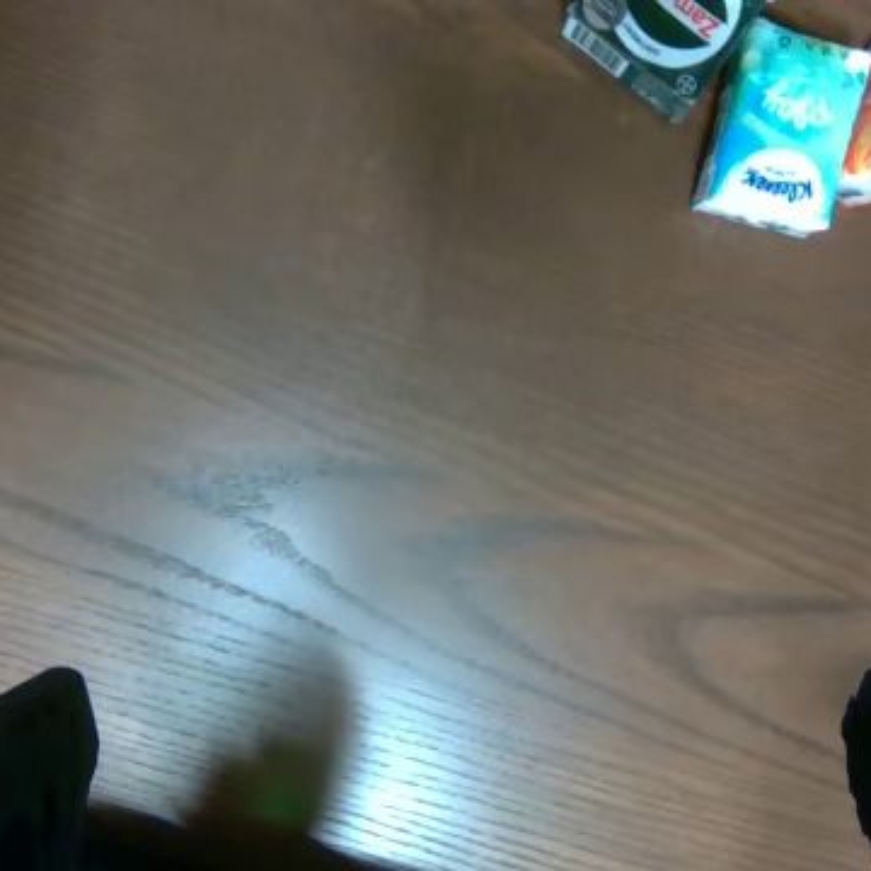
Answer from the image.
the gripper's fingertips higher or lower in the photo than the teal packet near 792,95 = lower
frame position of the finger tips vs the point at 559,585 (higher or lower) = lower
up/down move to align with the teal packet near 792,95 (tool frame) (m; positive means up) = 0.06
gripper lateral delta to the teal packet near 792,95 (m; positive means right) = 0.13
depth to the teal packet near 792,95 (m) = 0.31
